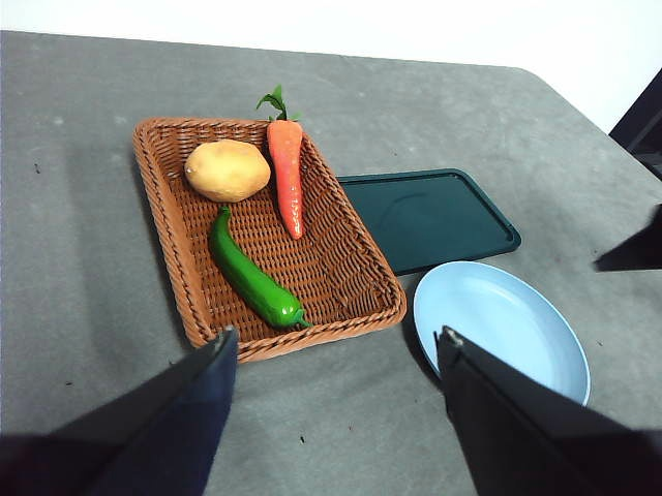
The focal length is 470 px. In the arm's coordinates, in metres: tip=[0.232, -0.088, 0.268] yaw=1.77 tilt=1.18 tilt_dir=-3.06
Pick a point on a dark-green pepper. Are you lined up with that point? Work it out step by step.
Dark-green pepper: at (250, 273)
Going straight down, the gripper lands: below the picture
Offset right in the picture ≈ -0.021 m
Offset up in the picture ≈ 0.207 m
Picture right, in the arm's axes = (cos(yaw), sin(yaw)) = (cos(1.77), sin(1.77)) = (-0.198, 0.980)
Picture up, in the arm's axes = (-sin(yaw), cos(yaw)) = (-0.980, -0.198)
Move = offset right × picture right + offset up × picture up = -0.021 × (-0.198, 0.980) + 0.207 × (-0.980, -0.198) = (-0.199, -0.062) m
Target = tip + move = (0.232, -0.088) + (-0.199, -0.062) = (0.033, -0.150) m
Length of the move = √((-0.199)² + (-0.062)²) = 0.208 m
Lined up (within 0.02 m)? 0.208 ≥ 0.02, so no
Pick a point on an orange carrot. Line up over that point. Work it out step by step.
Orange carrot: at (288, 176)
Going straight down, the gripper lands: below the picture
Offset right in the picture ≈ -0.001 m
Offset up in the picture ≈ 0.342 m
Picture right, in the arm's axes = (cos(yaw), sin(yaw)) = (cos(1.77), sin(1.77)) = (-0.198, 0.980)
Picture up, in the arm's axes = (-sin(yaw), cos(yaw)) = (-0.980, -0.198)
Move = offset right × picture right + offset up × picture up = -0.001 × (-0.198, 0.980) + 0.342 × (-0.980, -0.198) = (-0.335, -0.069) m
Target = tip + move = (0.232, -0.088) + (-0.335, -0.069) = (-0.103, -0.157) m
Length of the move = √((-0.335)² + (-0.069)²) = 0.342 m
Lined up before moving (within 0.02 m)? 0.342 ≥ 0.02, so no
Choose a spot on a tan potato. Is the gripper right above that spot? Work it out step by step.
Tan potato: at (229, 171)
Going straight down, the gripper lands: below the picture
Offset right in the picture ≈ -0.061 m
Offset up in the picture ≈ 0.311 m
Picture right, in the arm's axes = (cos(yaw), sin(yaw)) = (cos(1.77), sin(1.77)) = (-0.198, 0.980)
Picture up, in the arm's axes = (-sin(yaw), cos(yaw)) = (-0.980, -0.198)
Move = offset right × picture right + offset up × picture up = -0.061 × (-0.198, 0.980) + 0.311 × (-0.980, -0.198) = (-0.293, -0.121) m
Target = tip + move = (0.232, -0.088) + (-0.293, -0.121) = (-0.061, -0.209) m
Length of the move = √((-0.293)² + (-0.121)²) = 0.317 m
Lined up (within 0.02 m)? 0.317 ≥ 0.02, so no
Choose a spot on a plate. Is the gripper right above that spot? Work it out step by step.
Plate: at (502, 326)
Going straight down, the gripper lands: below the picture
Offset right in the picture ≈ 0.263 m
Offset up in the picture ≈ 0.243 m
Picture right, in the arm's axes = (cos(yaw), sin(yaw)) = (cos(1.77), sin(1.77)) = (-0.198, 0.980)
Picture up, in the arm's axes = (-sin(yaw), cos(yaw)) = (-0.980, -0.198)
Move = offset right × picture right + offset up × picture up = 0.263 × (-0.198, 0.980) + 0.243 × (-0.980, -0.198) = (-0.290, 0.210) m
Target = tip + move = (0.232, -0.088) + (-0.290, 0.210) = (-0.058, 0.122) m
Length of the move = √((-0.290)² + 0.210²) = 0.358 m
Lined up (within 0.02 m)? 0.358 ≥ 0.02, so no
